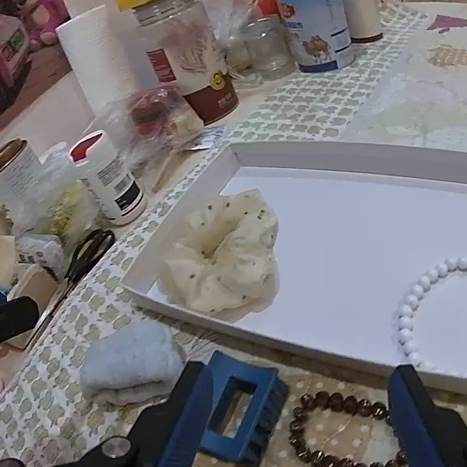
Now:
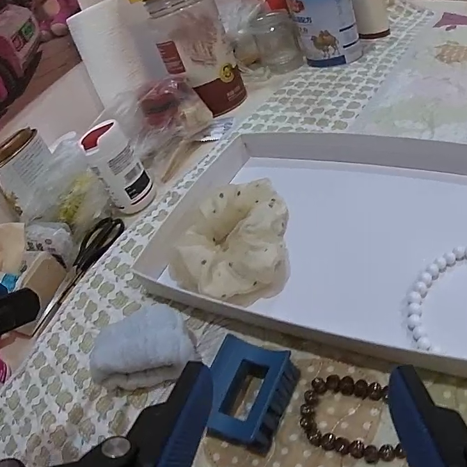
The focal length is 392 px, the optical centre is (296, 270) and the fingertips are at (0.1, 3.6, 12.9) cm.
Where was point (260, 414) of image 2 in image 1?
[248, 431]
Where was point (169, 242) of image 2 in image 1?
[158, 255]
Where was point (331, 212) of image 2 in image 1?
[322, 223]
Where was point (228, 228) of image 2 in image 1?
[216, 241]
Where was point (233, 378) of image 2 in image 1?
[221, 395]
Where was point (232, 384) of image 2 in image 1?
[221, 400]
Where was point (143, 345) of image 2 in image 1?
[132, 360]
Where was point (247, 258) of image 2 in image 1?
[236, 271]
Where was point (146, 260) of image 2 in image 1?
[136, 273]
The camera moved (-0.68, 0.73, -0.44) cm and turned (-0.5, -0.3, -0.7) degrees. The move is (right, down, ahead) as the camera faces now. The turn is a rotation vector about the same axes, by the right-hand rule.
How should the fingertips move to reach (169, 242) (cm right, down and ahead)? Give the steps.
In image 1: (158, 255)
Lens distortion: small
Without the rotation = (158, 255) rotated by (0.5, 0.3, 0.7) degrees = (160, 250)
Disparity in x = 160 - 169 = -9 px, too small to triangulate
Estimated depth ≈ 35.6 cm
Right of the camera ≈ -11.9 cm
Down from the camera ≈ -2.7 cm
From the fingertips = (right, down, depth) - fingertips = (-11.9, -2.7, 35.6) - (0.1, 3.6, 12.9) = (-12.0, -6.3, 22.7) cm
Between the fingers? no
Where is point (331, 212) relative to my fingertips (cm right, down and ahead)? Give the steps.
In image 1: (322, 223)
Lens distortion: small
Without the rotation = (322, 223) rotated by (0.5, 0.3, 0.7) degrees = (325, 220)
Disparity in y = 220 - 212 = 8 px, too small to triangulate
Estimated depth ≈ 34.7 cm
Right of the camera = (x - centre x) × depth / focal length = (331 - 296) × 34.7 / 392 = 3.1 cm
Down from the camera = (y - centre y) × depth / focal length = (212 - 270) × 34.7 / 392 = -5.1 cm
From the fingertips = (right, down, depth) - fingertips = (3.1, -5.1, 34.7) - (0.1, 3.6, 12.9) = (3.0, -8.7, 21.8) cm
Between the fingers? no
